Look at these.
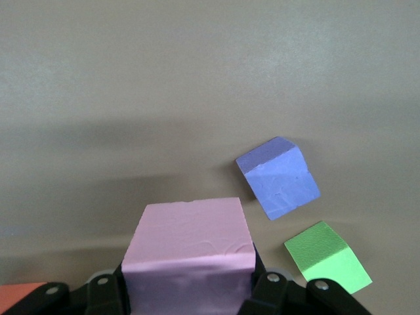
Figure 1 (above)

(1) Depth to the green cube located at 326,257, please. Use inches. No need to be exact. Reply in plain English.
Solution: Close to 11in.
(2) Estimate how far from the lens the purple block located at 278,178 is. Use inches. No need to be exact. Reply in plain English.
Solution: Depth: 10in.
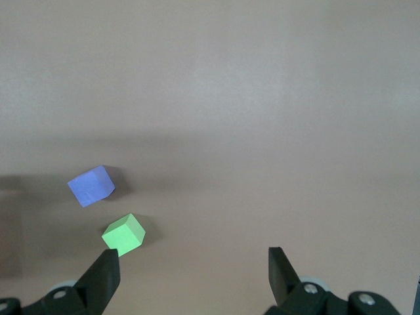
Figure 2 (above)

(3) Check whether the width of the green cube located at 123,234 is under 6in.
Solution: yes
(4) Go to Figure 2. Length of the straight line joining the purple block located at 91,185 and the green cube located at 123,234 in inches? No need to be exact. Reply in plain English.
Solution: Around 5in.
